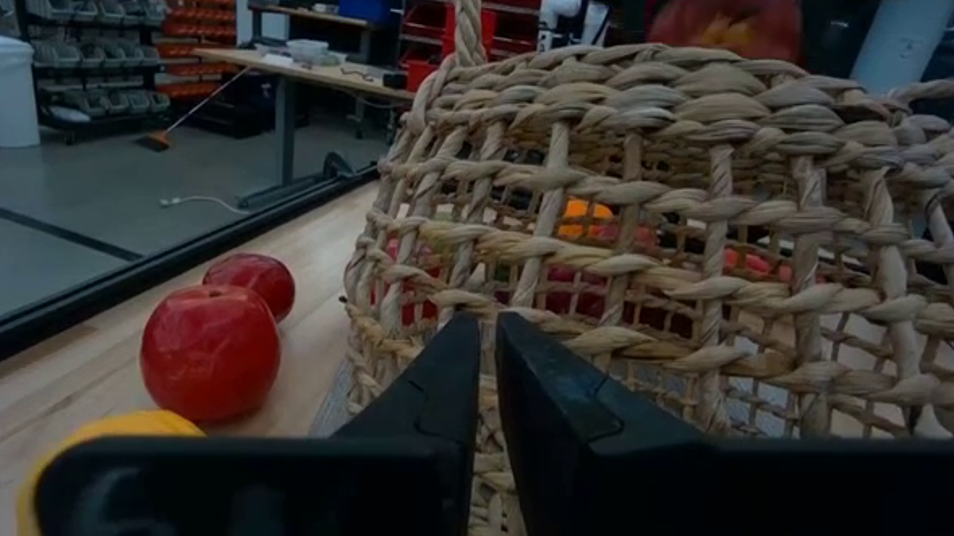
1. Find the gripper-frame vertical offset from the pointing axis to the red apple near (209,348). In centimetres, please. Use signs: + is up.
-9.3
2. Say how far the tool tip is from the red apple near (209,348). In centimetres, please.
22.5
